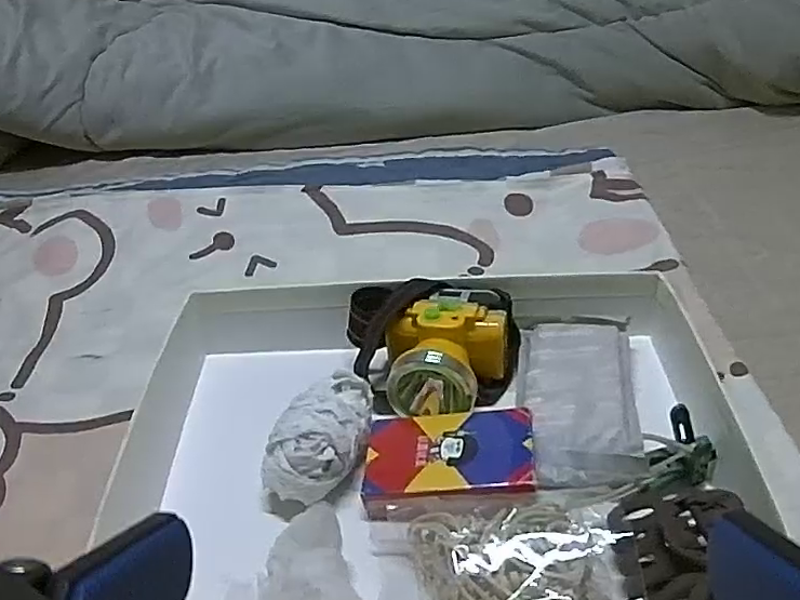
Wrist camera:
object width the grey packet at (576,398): 6 cm
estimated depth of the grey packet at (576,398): 46 cm
